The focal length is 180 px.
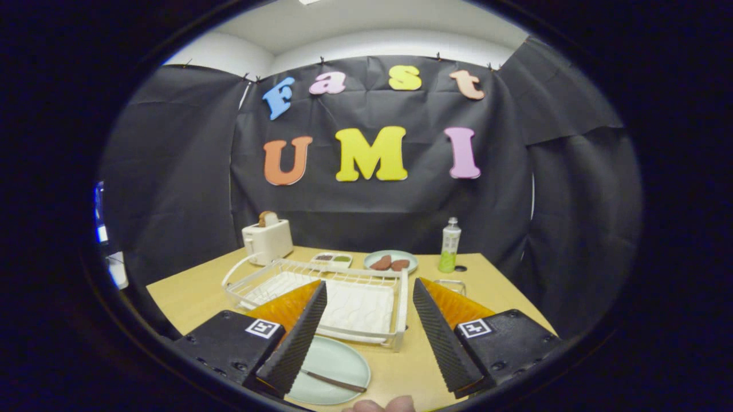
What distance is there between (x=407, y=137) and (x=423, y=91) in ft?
1.285

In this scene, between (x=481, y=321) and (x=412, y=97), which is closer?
(x=481, y=321)

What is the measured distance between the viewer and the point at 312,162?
91.4 centimetres

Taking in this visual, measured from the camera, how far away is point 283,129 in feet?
2.995

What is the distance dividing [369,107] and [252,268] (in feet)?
3.446

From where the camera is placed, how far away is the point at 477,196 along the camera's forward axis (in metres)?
0.825

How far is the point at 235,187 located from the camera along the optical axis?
3.041ft

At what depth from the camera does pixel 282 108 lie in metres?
0.899

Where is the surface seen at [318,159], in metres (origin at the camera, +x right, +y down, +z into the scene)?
(-0.283, -0.308, 0.910)

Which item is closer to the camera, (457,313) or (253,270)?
(457,313)

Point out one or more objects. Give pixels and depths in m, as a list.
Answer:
- dish rack [354, 303]: 0.408 m

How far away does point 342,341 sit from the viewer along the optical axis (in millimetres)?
263

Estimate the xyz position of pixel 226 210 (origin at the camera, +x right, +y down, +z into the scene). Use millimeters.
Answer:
(-906, 4, 884)

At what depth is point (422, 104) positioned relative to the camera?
2.734 ft

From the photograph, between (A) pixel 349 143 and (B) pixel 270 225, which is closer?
(B) pixel 270 225

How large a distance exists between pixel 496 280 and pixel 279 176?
1145 millimetres

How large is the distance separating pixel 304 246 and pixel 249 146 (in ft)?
2.650

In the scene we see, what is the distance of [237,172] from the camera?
903mm
